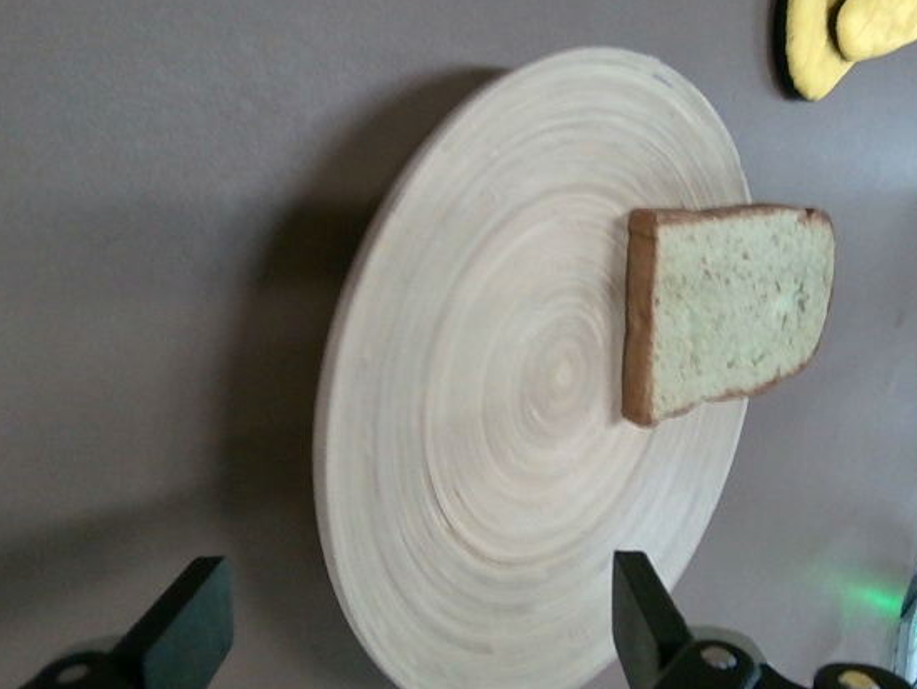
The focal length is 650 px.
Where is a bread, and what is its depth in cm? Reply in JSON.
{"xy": [729, 286], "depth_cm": 35.0}
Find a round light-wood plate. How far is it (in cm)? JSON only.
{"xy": [484, 474], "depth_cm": 29.4}
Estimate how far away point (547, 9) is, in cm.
29.6
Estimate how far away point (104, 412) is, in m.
0.20
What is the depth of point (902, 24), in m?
0.51
